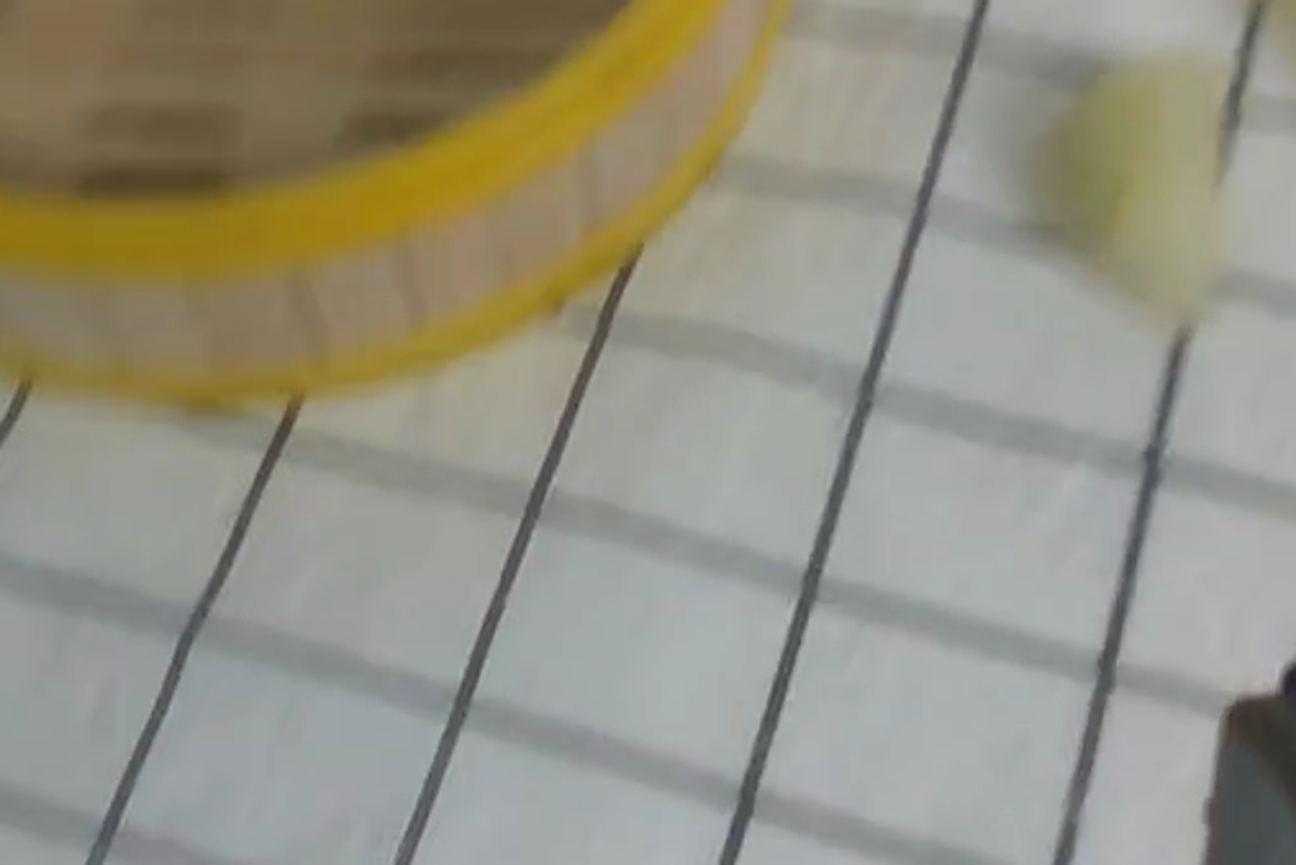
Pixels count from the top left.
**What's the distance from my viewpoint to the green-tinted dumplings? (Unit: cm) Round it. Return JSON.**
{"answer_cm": 40}

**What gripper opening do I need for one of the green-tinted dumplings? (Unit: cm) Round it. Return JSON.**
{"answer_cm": 3}

